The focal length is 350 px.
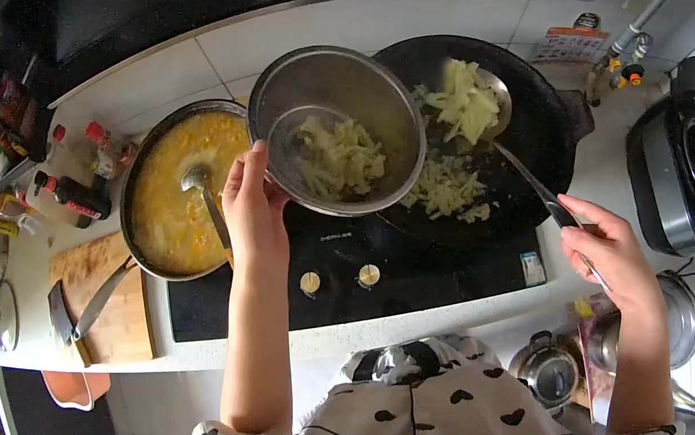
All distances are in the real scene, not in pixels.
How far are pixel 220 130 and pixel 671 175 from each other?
0.820 meters

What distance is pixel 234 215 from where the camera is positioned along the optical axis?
0.314 m

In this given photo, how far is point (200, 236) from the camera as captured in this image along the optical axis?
20.87 inches

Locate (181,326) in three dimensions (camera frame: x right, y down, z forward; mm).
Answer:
(-339, 206, 613)

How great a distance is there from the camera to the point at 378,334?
595mm

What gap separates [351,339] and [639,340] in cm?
47.0

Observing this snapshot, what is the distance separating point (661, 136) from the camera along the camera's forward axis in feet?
1.464

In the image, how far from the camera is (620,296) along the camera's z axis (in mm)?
238

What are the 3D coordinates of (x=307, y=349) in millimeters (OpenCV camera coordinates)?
(-80, 240, 608)

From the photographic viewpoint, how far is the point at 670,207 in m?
0.435

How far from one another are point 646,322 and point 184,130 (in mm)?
713

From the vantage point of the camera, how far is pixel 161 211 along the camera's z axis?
54.1cm

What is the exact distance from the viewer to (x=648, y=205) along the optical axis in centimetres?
52.1

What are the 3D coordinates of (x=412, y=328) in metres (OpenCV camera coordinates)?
(0.115, 0.200, 0.598)

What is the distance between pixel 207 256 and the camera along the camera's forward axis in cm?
52.4
